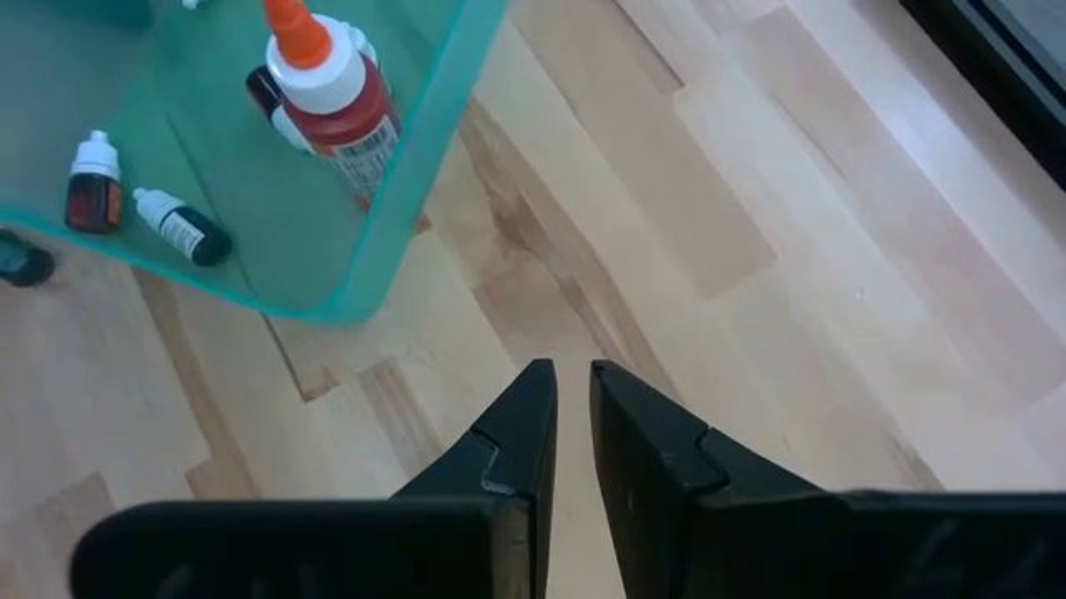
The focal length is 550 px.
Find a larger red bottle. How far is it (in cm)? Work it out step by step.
Pixel: (338, 107)
Endpoints: (291, 117), (370, 61)
Size in pixels = √((370 - 291)² + (117 - 61)²) = 97 px
Real size ≈ 3.2 cm
Distance from the camera = focal length × real size / size in pixels = 550 × 3.2 / 97 = 18.1 cm
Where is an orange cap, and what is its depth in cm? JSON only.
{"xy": [305, 44], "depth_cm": 15.9}
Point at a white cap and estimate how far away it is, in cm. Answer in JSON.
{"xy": [97, 155], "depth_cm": 24.6}
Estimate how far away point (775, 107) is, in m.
0.271
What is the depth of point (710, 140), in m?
0.267
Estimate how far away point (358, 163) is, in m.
0.200
